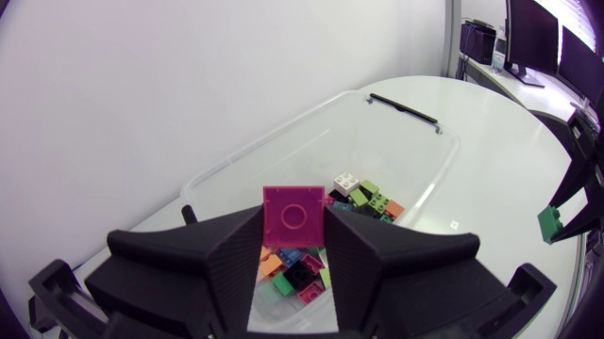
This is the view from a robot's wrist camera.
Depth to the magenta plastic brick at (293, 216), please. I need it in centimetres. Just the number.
10.6

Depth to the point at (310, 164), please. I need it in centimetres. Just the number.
31.3

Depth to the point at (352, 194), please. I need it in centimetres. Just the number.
33.8

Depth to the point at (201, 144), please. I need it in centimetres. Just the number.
45.1

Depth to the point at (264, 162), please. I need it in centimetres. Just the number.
26.3

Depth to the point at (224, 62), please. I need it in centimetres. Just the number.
40.5

